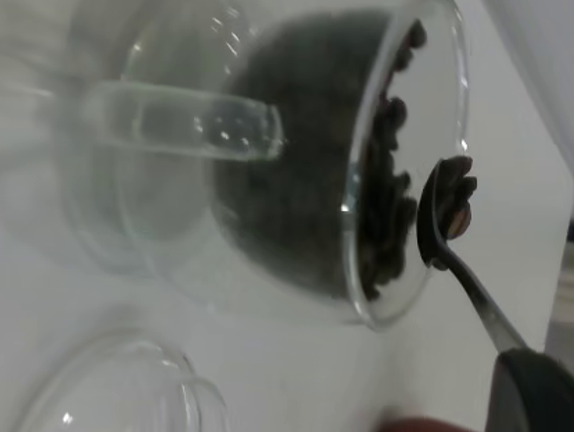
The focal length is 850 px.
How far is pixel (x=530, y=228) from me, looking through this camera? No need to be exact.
Roughly 80 centimeters
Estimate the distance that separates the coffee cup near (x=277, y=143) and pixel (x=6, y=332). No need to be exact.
Roughly 8 centimeters
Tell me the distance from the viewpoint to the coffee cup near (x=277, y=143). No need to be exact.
Roughly 20 centimeters
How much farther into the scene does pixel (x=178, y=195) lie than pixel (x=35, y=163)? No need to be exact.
Roughly 5 centimeters
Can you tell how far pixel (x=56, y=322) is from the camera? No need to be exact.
Roughly 23 centimeters
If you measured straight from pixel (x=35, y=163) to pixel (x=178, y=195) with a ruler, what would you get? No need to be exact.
Roughly 6 centimeters
